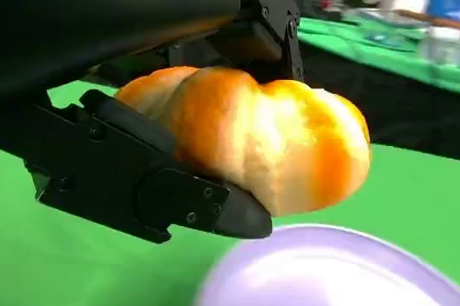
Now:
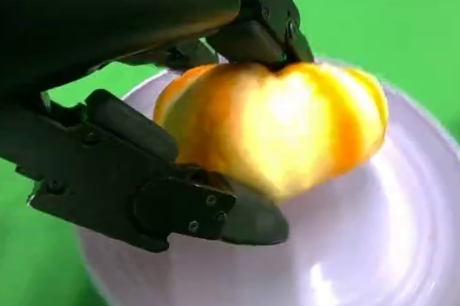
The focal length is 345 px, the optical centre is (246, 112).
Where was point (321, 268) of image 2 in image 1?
out of view
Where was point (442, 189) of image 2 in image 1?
out of view
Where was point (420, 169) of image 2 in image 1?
out of view
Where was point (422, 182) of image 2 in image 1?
out of view
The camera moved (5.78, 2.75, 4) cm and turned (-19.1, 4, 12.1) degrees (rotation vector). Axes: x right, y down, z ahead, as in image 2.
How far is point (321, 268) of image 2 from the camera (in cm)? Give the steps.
In image 1: out of view, so can't triangulate
Depth ≈ 15.6 cm
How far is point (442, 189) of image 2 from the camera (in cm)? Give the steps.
In image 1: out of view, so can't triangulate
Depth ≈ 18.4 cm
